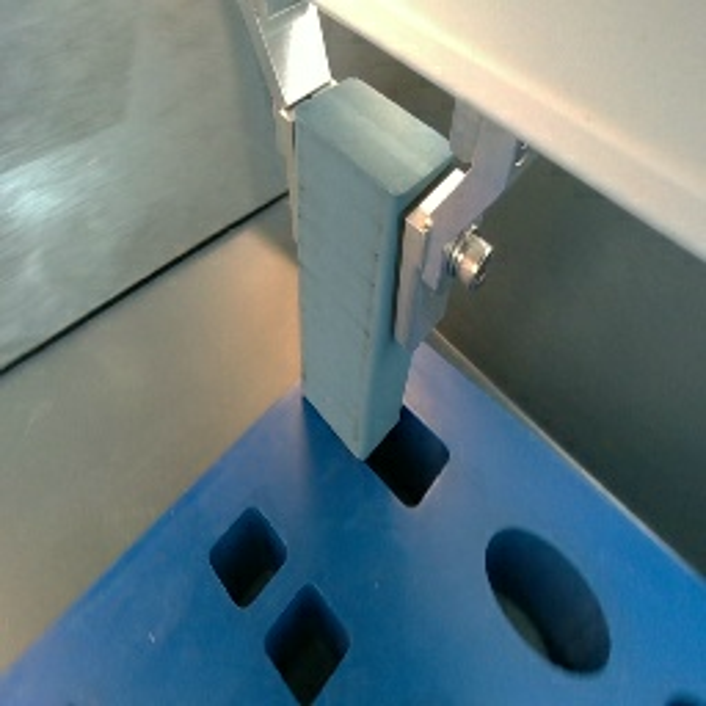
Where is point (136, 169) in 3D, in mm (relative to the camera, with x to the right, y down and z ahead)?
(-149, -98, 305)

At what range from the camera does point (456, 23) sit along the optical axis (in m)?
0.076

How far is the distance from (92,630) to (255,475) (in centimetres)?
6.8

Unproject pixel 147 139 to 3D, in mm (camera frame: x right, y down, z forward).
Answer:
(-143, -116, 309)

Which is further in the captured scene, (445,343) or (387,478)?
(445,343)

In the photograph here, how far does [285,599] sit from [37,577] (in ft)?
0.448

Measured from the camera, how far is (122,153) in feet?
0.988

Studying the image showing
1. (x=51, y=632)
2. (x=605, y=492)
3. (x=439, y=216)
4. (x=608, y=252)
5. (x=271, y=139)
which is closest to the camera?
(x=439, y=216)

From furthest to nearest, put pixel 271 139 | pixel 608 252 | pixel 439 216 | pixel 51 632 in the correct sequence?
1. pixel 271 139
2. pixel 608 252
3. pixel 51 632
4. pixel 439 216

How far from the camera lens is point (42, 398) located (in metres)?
0.256

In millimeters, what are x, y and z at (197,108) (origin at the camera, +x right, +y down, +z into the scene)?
(-113, -140, 328)

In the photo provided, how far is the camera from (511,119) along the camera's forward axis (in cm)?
7.5

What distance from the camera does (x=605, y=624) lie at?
0.494 feet

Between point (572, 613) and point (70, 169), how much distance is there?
34.2 centimetres

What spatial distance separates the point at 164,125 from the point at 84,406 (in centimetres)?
16.4

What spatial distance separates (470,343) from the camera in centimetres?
27.5

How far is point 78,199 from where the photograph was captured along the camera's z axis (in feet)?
0.941

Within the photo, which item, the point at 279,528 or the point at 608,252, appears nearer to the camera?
the point at 279,528

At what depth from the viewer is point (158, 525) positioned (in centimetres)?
16.6

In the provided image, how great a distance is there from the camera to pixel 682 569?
160mm

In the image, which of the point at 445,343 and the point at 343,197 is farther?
the point at 445,343

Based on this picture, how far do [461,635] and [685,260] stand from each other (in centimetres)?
15.3

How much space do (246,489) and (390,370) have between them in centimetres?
7.0
